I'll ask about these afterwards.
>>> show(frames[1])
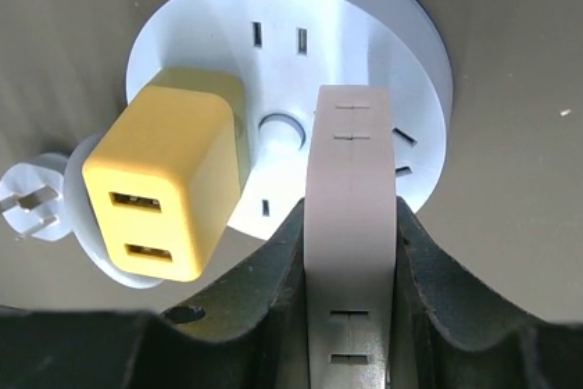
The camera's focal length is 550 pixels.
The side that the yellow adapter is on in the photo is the left.
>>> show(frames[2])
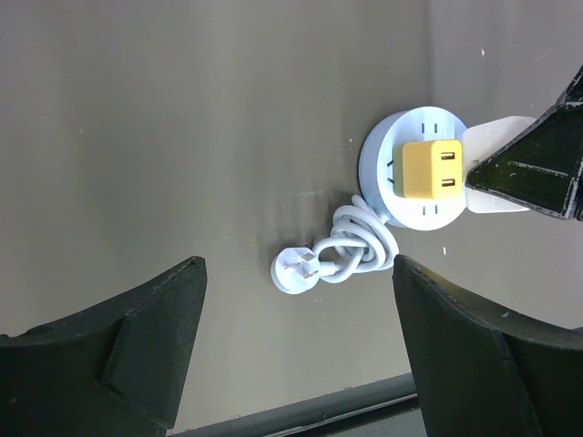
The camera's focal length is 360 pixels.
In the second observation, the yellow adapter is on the right.
